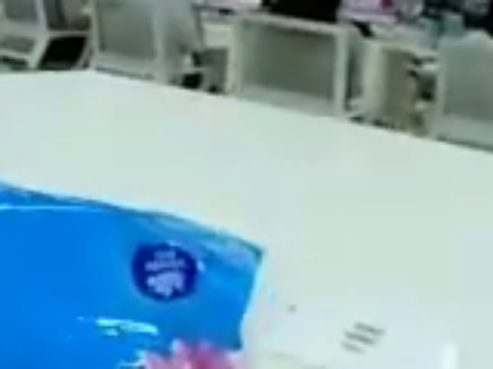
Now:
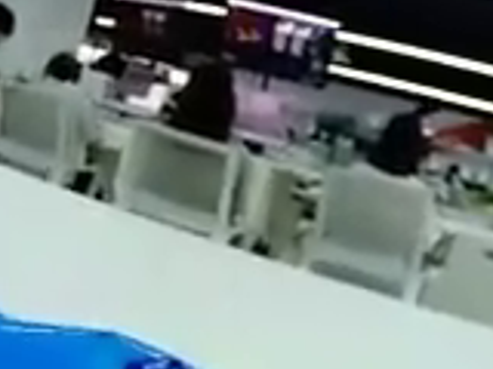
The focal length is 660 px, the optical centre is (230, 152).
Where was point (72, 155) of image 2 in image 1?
[174, 59]
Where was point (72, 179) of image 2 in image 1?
[179, 80]
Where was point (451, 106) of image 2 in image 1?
out of view
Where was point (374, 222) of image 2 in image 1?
out of view
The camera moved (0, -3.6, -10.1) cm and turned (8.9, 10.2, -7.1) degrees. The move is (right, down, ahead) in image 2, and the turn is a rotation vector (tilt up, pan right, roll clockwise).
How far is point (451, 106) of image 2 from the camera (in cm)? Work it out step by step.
Same point in image 1: out of view, so can't triangulate
Depth ~ 512.9 cm
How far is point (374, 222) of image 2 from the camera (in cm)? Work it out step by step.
Same point in image 1: out of view, so can't triangulate
Depth ~ 296.0 cm
